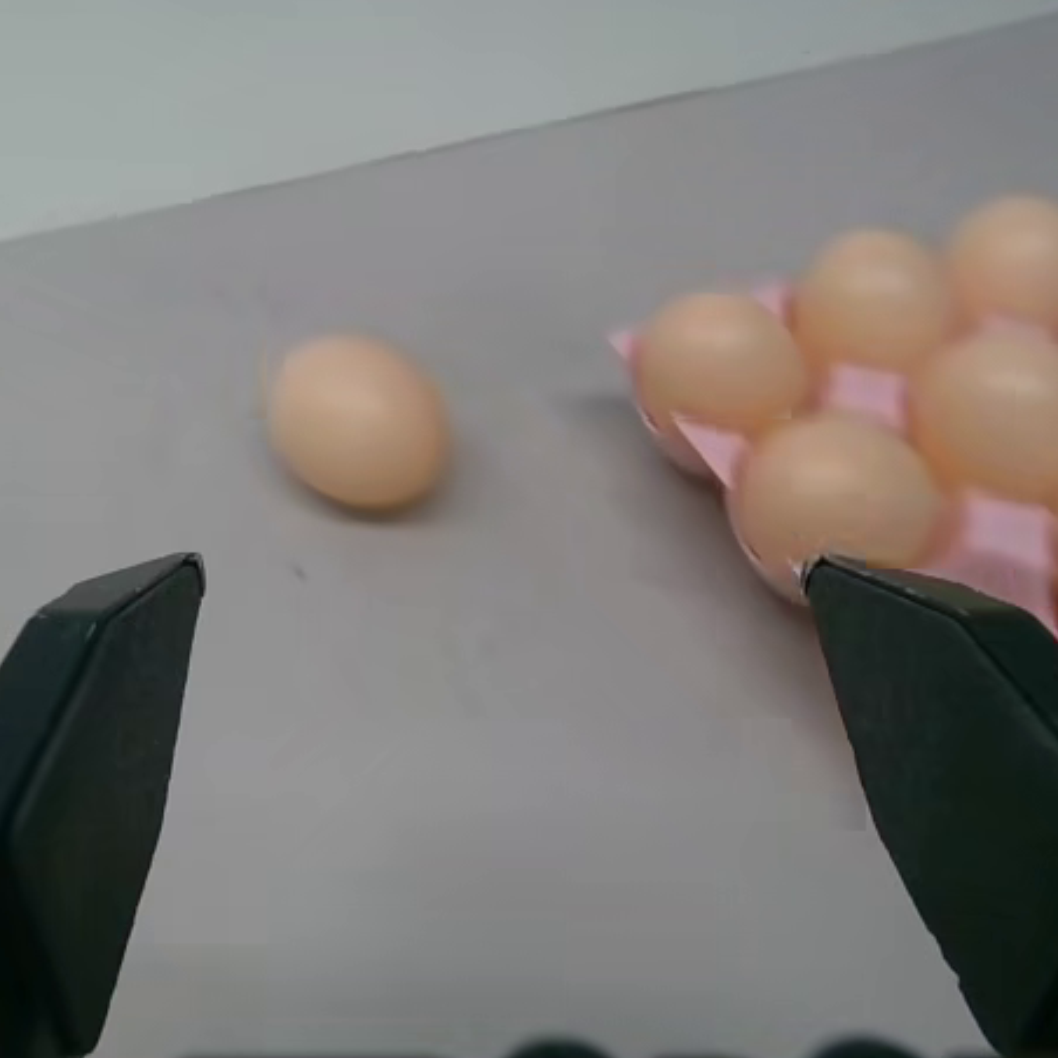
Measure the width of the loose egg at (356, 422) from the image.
4.2 cm wide.

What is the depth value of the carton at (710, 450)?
It's about 20.9 cm away.

